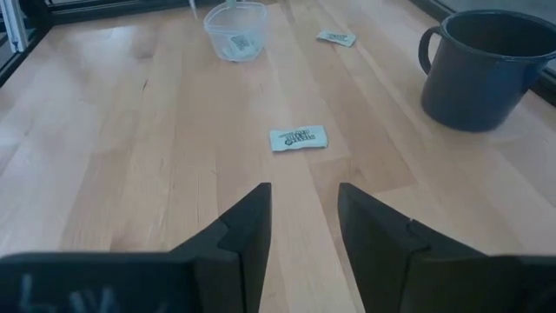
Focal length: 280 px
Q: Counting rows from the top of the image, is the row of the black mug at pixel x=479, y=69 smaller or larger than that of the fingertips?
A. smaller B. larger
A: A.
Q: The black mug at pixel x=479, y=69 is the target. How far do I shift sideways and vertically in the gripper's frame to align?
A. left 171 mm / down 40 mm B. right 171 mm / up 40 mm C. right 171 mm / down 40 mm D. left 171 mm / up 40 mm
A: B.
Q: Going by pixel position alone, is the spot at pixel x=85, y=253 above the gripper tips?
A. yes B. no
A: B.
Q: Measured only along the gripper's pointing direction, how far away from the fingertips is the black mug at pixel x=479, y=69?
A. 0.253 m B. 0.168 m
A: B.
